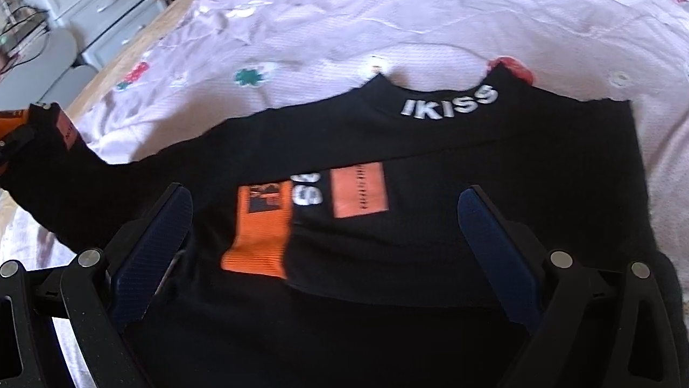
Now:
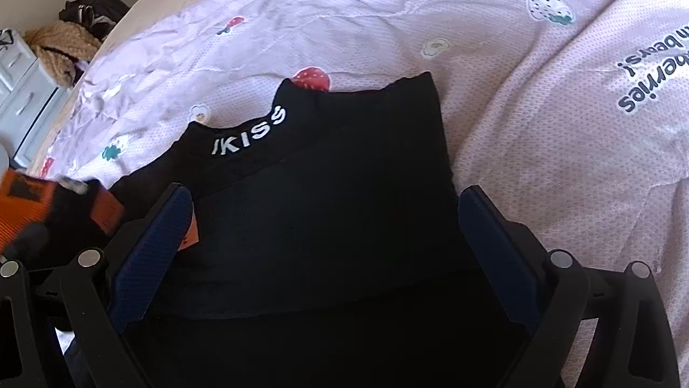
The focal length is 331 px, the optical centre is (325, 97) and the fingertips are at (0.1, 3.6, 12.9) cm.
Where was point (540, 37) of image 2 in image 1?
out of view
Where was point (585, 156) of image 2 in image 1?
out of view
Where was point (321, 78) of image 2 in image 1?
[524, 72]
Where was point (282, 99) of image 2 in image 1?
[492, 80]
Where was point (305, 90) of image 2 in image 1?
[515, 78]
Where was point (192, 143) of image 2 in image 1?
[377, 95]
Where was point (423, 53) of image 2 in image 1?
[612, 81]
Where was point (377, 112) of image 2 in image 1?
[588, 123]
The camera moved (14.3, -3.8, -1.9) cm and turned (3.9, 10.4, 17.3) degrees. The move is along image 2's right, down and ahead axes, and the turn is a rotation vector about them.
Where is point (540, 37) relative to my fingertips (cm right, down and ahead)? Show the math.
Match in image 1: out of view, so can't triangulate
Estimated depth: about 26.9 cm
Right of the camera: about 20.9 cm
Down from the camera: about -5.8 cm
Offset = (right, down, depth) - fingertips = (20.9, -5.8, 26.9) - (0.1, 3.6, 12.9) = (20.8, -9.4, 14.0) cm
Between the fingers? no
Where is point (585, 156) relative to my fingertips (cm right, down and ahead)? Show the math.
Match in image 1: out of view, so can't triangulate
Estimated depth: about 18.4 cm
Right of the camera: about 19.1 cm
Down from the camera: about 4.4 cm
Offset = (right, down, depth) - fingertips = (19.1, 4.4, 18.4) - (0.1, 3.6, 12.9) = (19.0, 0.8, 5.5) cm
Between the fingers? no
